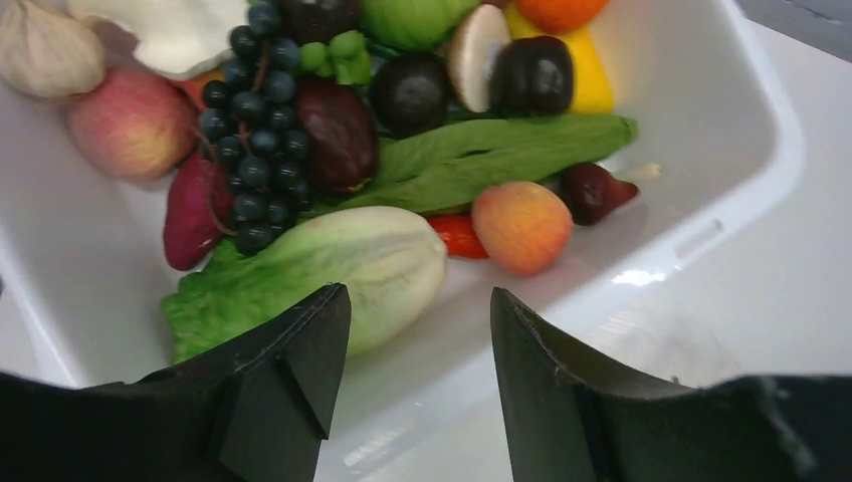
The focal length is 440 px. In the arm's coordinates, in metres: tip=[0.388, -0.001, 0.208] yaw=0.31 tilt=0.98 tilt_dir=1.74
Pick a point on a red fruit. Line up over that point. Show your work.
Red fruit: at (593, 193)
Where the gripper would land: (385, 288)
Gap right in the picture ~ 0.153 m
Gap up in the picture ~ 0.069 m
Picture right, in the arm's axes = (cos(yaw), sin(yaw)) = (cos(0.31), sin(0.31)) = (0.952, 0.305)
Picture up, in the arm's axes = (-sin(yaw), cos(yaw)) = (-0.305, 0.952)
Move = gap right * picture right + gap up * picture up = 0.153 * (0.952, 0.305) + 0.069 * (-0.305, 0.952) = (0.125, 0.112) m
Target = tip + move = (0.388, -0.001) + (0.125, 0.112) = (0.513, 0.111) m
Length of the move = sqrt(0.125**2 + 0.112**2) = 0.168 m
Lined up already (within 0.02 m)? 0.168 >= 0.02, so no
